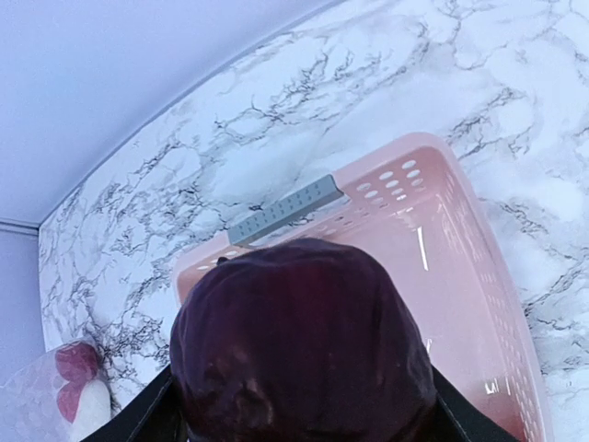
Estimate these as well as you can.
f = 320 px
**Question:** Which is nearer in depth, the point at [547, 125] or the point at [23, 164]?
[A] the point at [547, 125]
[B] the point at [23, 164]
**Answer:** [A] the point at [547, 125]

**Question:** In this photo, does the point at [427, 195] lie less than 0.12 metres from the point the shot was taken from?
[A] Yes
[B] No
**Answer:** [B] No

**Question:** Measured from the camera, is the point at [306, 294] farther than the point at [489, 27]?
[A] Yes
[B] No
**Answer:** [B] No

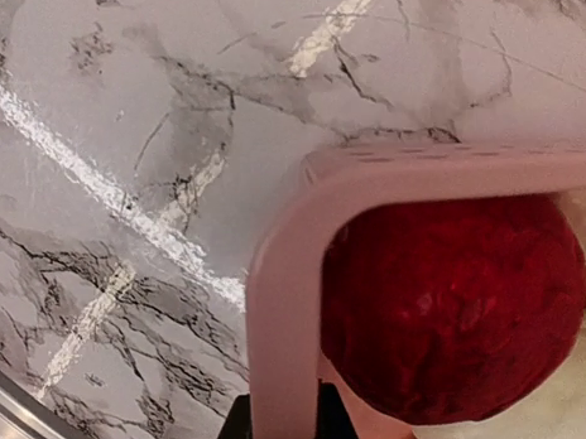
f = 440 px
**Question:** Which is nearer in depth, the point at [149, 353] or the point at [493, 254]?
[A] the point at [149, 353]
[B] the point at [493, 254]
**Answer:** [B] the point at [493, 254]

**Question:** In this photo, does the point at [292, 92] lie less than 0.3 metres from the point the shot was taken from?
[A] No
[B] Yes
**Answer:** [B] Yes

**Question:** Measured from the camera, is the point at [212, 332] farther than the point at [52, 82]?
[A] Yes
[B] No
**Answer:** [A] Yes

